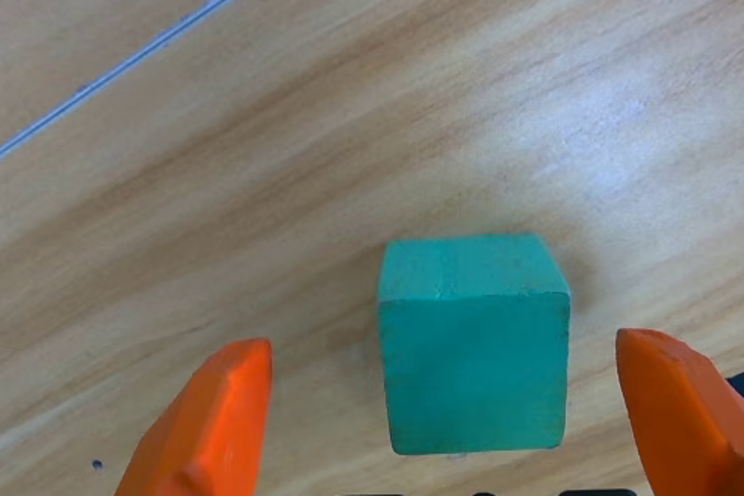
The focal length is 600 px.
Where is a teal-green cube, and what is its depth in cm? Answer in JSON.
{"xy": [475, 307], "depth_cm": 12.4}
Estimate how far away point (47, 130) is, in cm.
14.8
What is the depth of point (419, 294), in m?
0.126
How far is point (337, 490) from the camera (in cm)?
19.8
